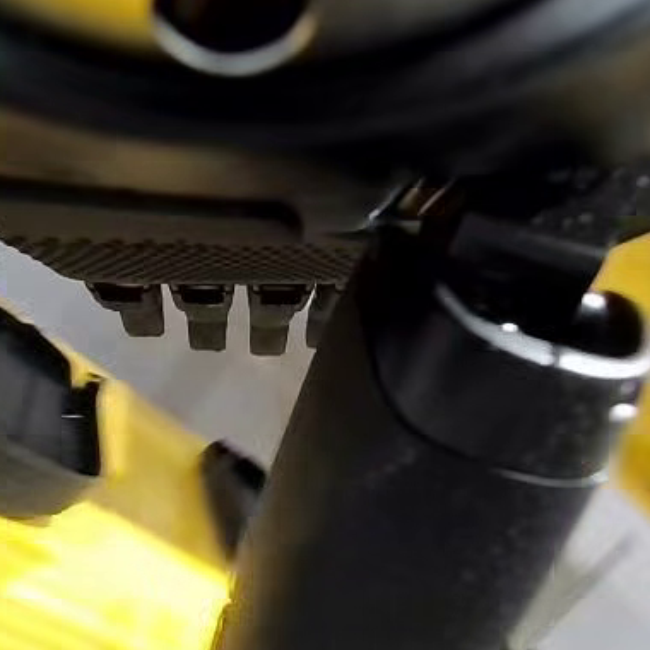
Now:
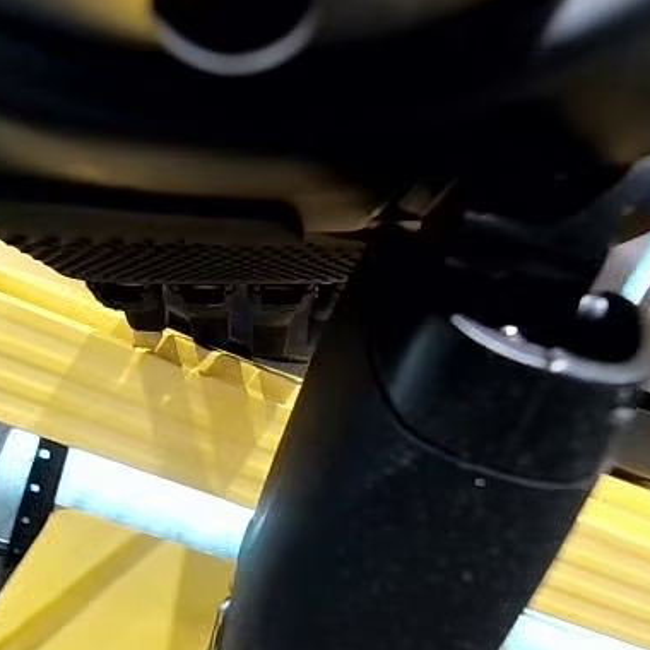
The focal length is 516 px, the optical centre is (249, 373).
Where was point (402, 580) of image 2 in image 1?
on the gripper
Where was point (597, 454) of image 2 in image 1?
on the gripper
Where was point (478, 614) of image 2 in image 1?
on the gripper
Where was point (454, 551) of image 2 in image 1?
on the gripper
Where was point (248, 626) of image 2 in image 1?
on the gripper
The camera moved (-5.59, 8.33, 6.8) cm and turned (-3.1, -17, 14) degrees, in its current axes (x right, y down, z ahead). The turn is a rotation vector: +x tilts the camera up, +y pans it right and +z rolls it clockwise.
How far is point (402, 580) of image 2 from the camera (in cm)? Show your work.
In image 1: it moves with the camera, so can't triangulate
Depth by eye ≈ 7.4 cm
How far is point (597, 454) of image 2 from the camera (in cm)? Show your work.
In image 1: it moves with the camera, so can't triangulate
Depth by eye ≈ 6.6 cm
